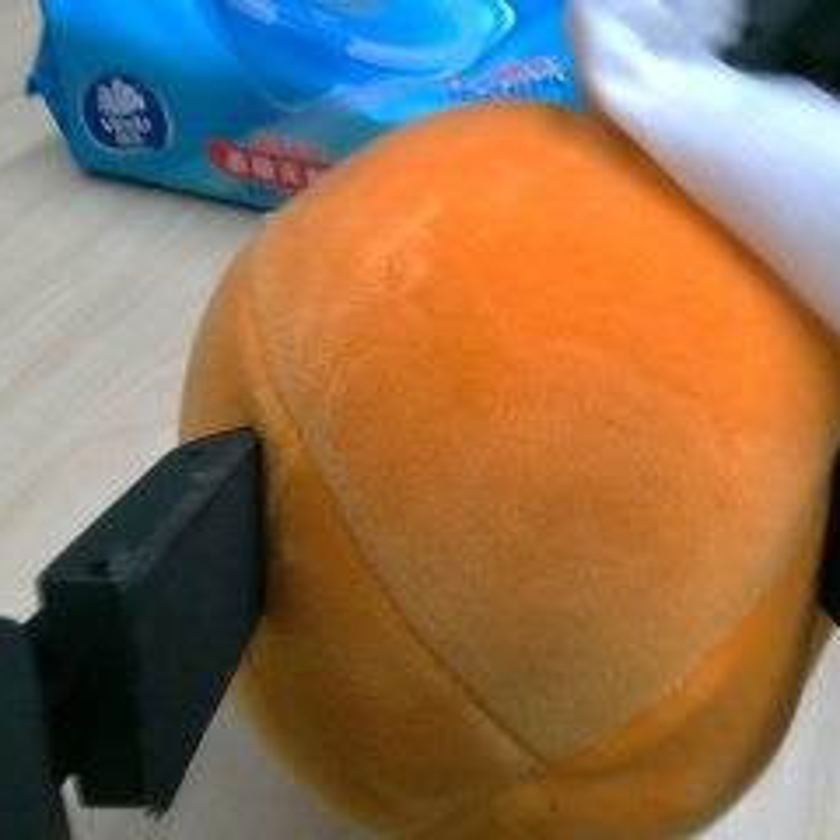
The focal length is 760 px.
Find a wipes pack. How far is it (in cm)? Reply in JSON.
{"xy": [211, 96], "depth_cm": 25.0}
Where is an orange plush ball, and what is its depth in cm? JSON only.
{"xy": [551, 397], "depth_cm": 7.6}
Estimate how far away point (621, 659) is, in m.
0.07
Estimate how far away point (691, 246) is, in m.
0.09
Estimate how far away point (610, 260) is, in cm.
8.0
